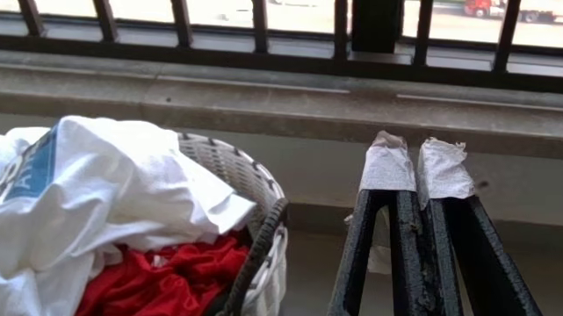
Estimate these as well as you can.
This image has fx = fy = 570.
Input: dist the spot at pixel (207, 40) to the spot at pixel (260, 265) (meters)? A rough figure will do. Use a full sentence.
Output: A straight line from the spot at pixel (207, 40) to the spot at pixel (260, 265) would be 0.52m long.
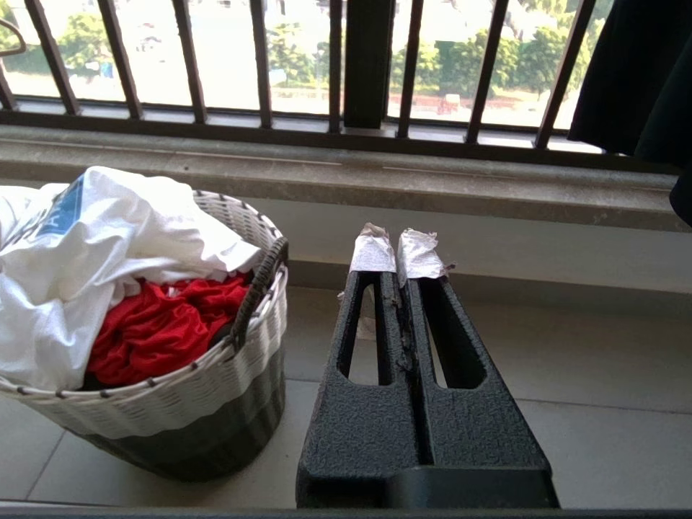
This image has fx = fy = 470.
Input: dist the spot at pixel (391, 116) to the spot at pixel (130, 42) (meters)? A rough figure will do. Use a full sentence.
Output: A straight line from the spot at pixel (391, 116) to the spot at pixel (130, 42) would be 0.49m long.
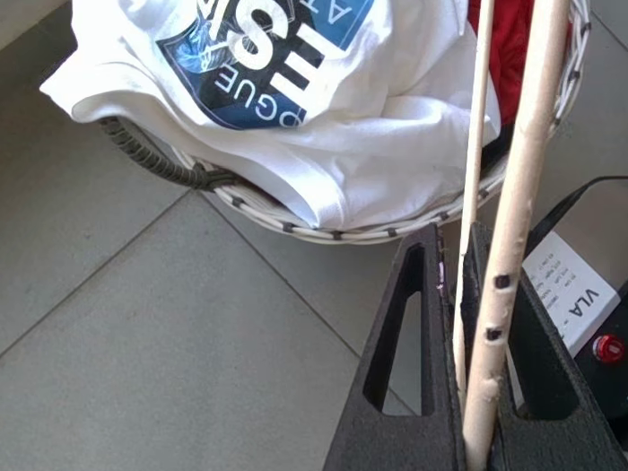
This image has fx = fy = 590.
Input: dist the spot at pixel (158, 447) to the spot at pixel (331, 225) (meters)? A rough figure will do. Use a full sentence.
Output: A straight line from the spot at pixel (158, 447) to the spot at pixel (331, 225) would be 0.45m long.
